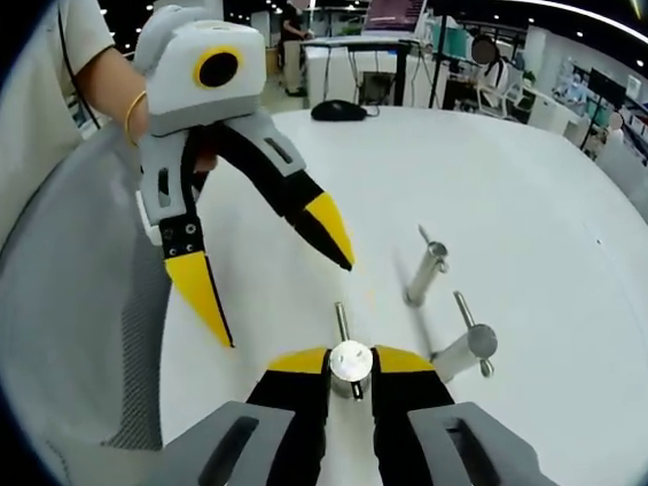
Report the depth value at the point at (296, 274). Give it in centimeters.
around 20.7 centimeters
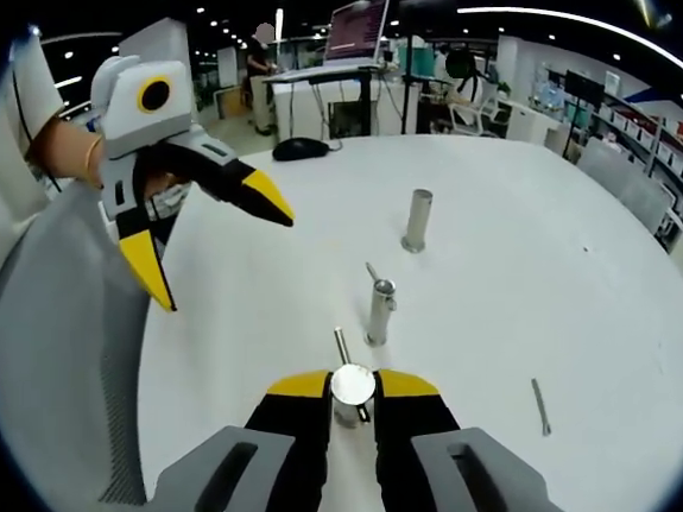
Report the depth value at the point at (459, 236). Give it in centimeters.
around 27.9 centimeters
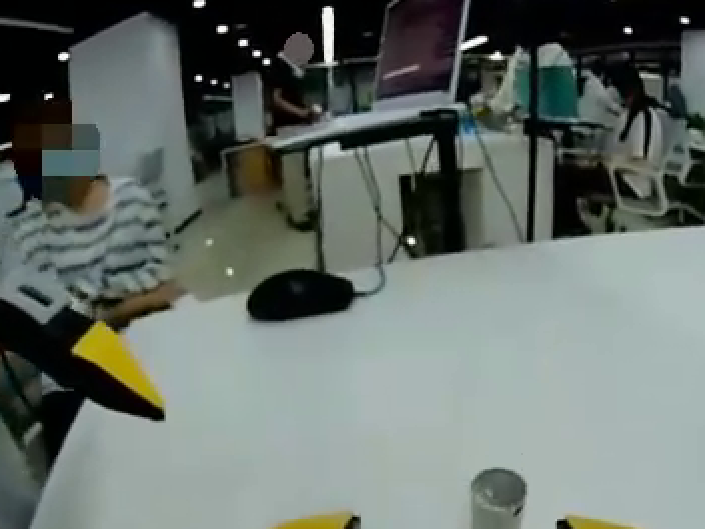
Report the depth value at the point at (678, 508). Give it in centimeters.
around 14.0 centimeters
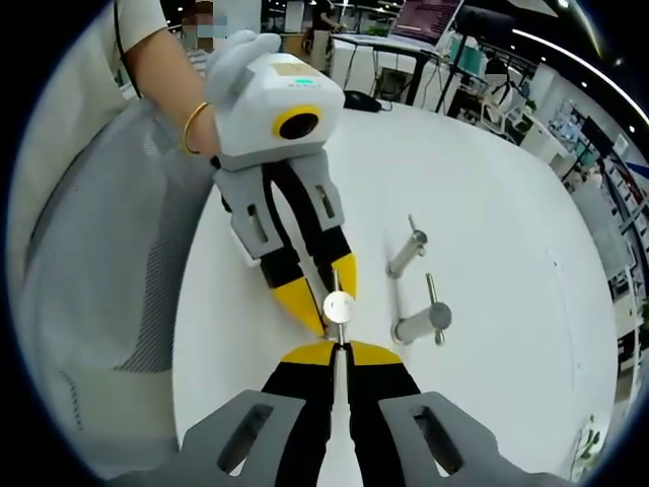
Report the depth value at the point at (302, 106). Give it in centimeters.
around 8.5 centimeters
